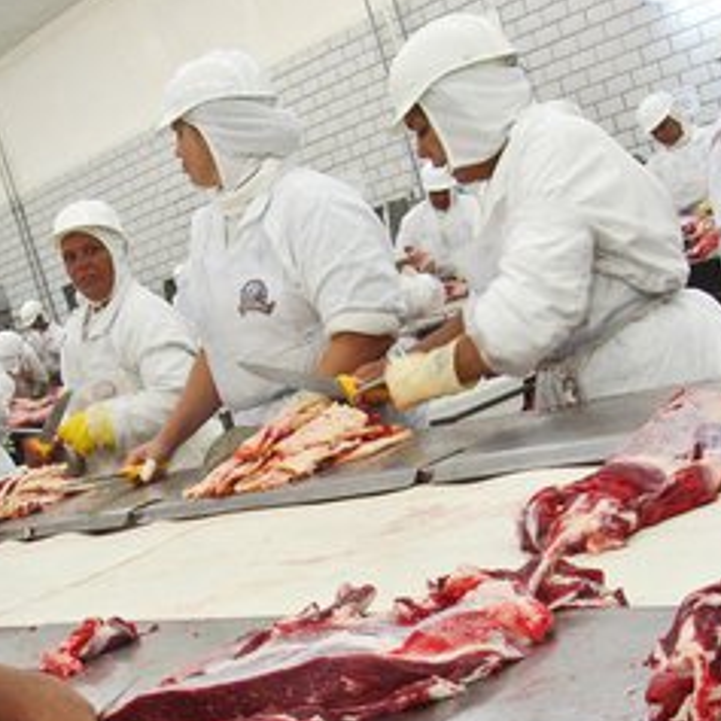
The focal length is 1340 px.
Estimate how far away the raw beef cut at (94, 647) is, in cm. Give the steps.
Opposite edges: (43, 672), (131, 620)
Actual size ≈ 20.1 cm
Apparent size = √((131 − 43)² + (672 − 620)²) = 102 px
Depth = focal length × actual size ÷ apparent size = 1340 × 20.1 ÷ 102 = 264.1 cm
